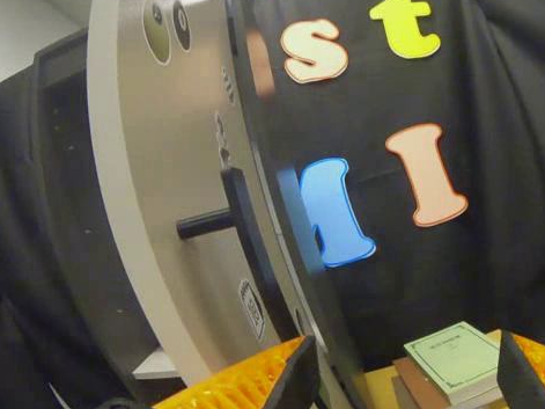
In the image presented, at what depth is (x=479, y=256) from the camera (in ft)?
2.792

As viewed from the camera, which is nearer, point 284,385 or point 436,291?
point 284,385

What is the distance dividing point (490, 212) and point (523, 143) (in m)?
0.230

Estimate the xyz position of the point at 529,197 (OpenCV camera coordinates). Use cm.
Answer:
(63.2, -1.5, 75.9)

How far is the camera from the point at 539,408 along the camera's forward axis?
2.81 inches

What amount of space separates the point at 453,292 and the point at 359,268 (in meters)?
0.262

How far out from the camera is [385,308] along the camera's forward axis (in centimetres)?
88.7

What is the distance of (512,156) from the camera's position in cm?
80.0

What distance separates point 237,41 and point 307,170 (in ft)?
1.747

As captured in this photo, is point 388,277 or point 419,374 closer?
point 419,374

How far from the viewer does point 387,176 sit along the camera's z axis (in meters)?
0.913

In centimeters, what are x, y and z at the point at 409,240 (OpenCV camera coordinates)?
(34.3, 10.7, 89.0)

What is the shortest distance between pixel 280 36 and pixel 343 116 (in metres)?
0.347

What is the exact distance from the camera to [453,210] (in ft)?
2.859

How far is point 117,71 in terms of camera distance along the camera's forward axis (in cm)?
11.5

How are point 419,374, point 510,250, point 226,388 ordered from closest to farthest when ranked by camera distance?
1. point 226,388
2. point 419,374
3. point 510,250

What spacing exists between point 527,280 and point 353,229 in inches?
19.42

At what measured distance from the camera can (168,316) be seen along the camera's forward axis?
0.118m

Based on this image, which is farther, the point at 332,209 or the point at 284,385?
the point at 332,209

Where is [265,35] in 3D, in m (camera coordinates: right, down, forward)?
(-0.056, -0.557, 1.005)

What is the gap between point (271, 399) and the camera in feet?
0.340

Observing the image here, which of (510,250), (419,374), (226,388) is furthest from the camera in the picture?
(510,250)

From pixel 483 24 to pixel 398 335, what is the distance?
3.462ft
